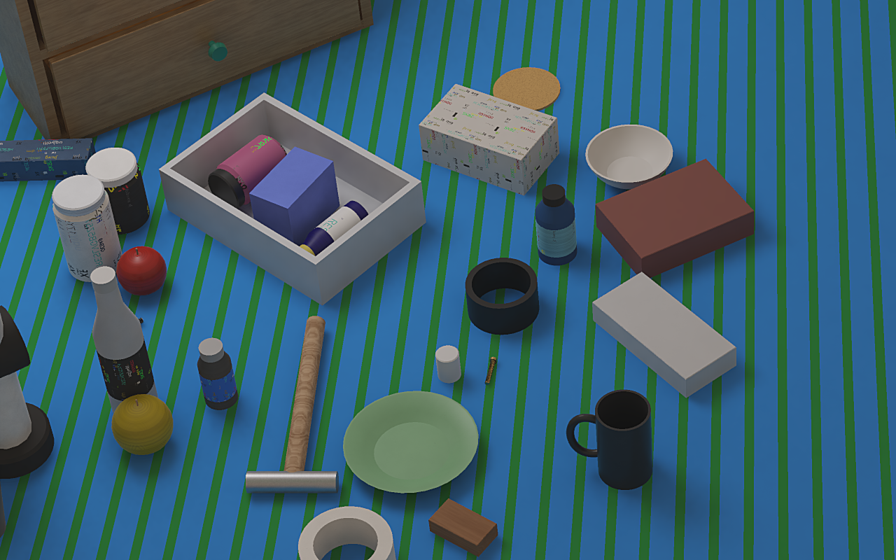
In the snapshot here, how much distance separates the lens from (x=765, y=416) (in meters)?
2.97

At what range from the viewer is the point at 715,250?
3182 millimetres

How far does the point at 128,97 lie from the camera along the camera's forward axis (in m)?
3.42

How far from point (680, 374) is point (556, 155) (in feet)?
1.56

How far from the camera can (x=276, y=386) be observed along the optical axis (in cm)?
307.1

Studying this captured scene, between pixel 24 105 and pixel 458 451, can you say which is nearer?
pixel 458 451

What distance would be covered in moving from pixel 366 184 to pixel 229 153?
0.672 ft

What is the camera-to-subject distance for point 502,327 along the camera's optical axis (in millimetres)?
3095

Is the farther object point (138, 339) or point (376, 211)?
point (376, 211)

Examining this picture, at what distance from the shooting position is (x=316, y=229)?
3.21 m

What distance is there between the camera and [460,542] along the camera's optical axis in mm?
2852

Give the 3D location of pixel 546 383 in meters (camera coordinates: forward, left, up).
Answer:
(3.038, -0.123, -0.129)

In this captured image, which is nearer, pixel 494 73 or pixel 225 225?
pixel 225 225

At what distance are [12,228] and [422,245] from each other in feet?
1.87

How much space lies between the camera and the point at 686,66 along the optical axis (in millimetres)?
3453

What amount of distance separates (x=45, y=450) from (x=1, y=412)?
8.7 cm

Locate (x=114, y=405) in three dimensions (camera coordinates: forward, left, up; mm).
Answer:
(3036, 418, -157)
